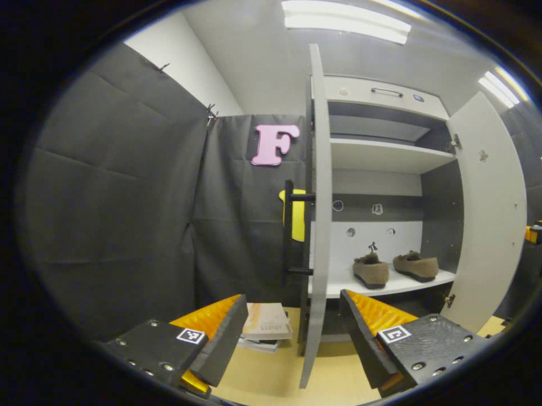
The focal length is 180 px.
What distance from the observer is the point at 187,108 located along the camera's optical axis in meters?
0.92

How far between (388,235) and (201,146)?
4.112ft

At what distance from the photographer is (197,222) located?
108.4cm

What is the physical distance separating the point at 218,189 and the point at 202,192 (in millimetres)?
115

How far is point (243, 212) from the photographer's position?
1040mm

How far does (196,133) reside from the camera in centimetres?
106.2

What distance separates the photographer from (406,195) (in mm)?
622

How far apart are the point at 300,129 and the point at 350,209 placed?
2.237ft

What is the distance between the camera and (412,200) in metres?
0.61

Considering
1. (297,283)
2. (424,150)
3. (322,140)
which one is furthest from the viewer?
(297,283)

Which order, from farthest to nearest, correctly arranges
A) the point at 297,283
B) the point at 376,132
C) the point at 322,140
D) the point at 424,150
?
1. the point at 297,283
2. the point at 376,132
3. the point at 424,150
4. the point at 322,140

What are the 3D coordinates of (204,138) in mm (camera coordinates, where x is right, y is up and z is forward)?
(-479, 518, 1149)

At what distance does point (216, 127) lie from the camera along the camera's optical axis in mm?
1137

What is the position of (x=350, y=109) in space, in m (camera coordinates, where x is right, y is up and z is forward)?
(0.261, 0.365, 0.494)

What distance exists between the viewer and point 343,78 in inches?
17.89

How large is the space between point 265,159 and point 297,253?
2.126 ft

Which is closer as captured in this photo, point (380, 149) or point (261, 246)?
point (380, 149)

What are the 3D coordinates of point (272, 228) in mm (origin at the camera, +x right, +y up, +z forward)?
(10, -164, 1005)

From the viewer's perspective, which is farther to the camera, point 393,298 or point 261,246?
point 261,246

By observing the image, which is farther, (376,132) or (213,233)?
(213,233)

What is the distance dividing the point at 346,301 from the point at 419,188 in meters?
0.80

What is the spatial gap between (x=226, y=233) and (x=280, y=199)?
396 mm

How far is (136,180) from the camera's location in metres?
0.66
